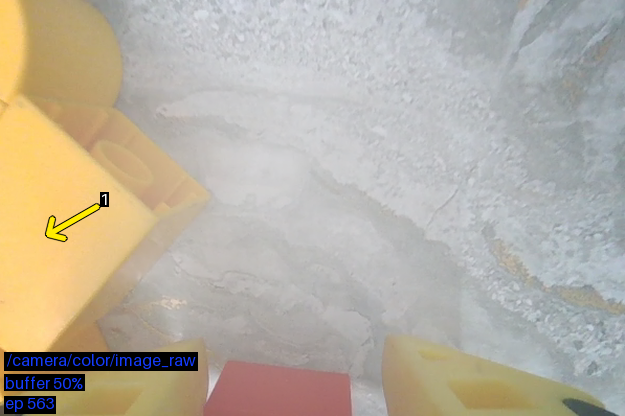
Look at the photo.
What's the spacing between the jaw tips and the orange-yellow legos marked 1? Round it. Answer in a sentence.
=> The distance from the fingertips to the orange-yellow legos marked 1 is 2in.
